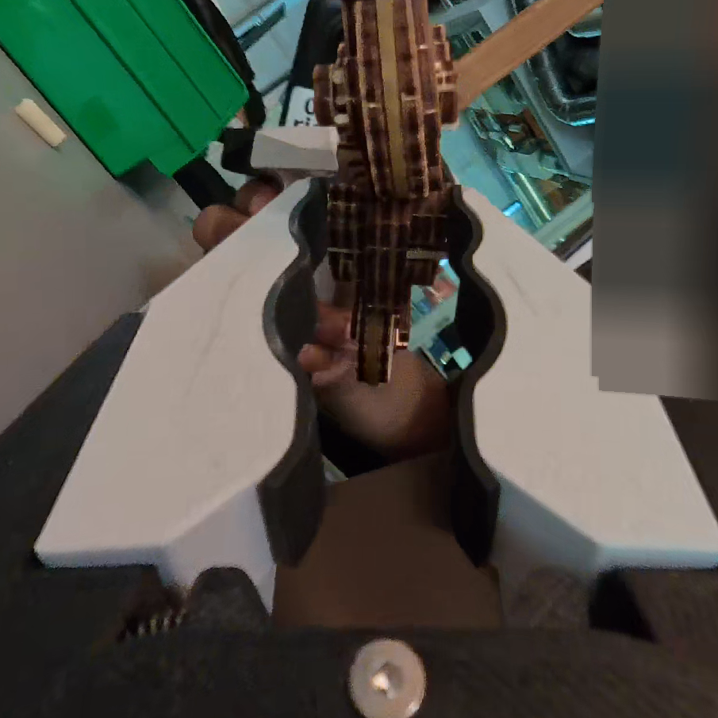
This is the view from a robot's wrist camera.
Q1. Can you tell me which is farther away, the wooden model at (388, 143) or the surface at (576, 76)?
A) the wooden model at (388, 143)
B) the surface at (576, 76)
A1. B) the surface at (576, 76)

Q2. Depth check: which is nearer the camera, the surface at (110, 274) or the surface at (204, 690)?
A) the surface at (204, 690)
B) the surface at (110, 274)
A2. A) the surface at (204, 690)

Q3. Quick one: depth of the surface at (548, 532)?
A) 1.5 inches
B) 2.8 inches
C) 4.9 inches
D) 0.9 inches
A3. B) 2.8 inches

Q4. depth from camera for the surface at (269, 539)
A) 1.4 inches
B) 0.3 inches
C) 3.0 inches
D) 0.6 inches
A4. C) 3.0 inches

